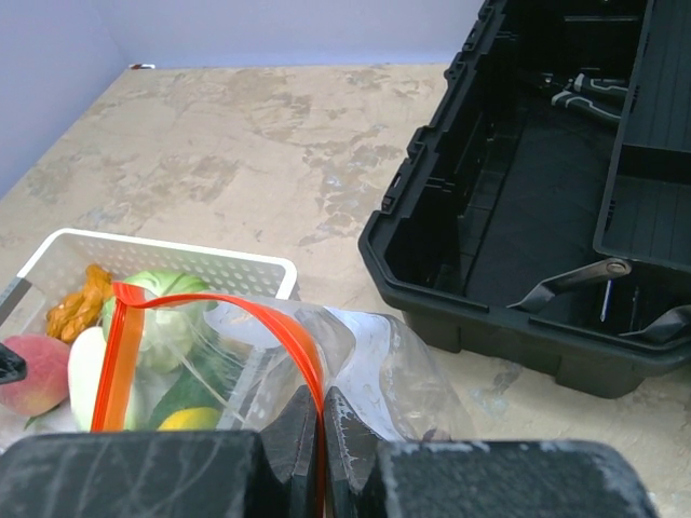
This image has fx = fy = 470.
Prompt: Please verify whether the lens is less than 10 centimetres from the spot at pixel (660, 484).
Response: Nope.

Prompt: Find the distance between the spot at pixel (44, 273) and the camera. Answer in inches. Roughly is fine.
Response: Roughly 19 inches from the viewpoint.

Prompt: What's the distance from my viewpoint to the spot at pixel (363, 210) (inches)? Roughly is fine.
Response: 20 inches from the camera.

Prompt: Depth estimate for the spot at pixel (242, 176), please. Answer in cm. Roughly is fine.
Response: Somewhere near 60 centimetres.

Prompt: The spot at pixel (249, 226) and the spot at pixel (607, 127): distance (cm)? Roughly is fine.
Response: ~40 centimetres

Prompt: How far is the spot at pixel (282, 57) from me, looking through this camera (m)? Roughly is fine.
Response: Looks like 0.76 metres.

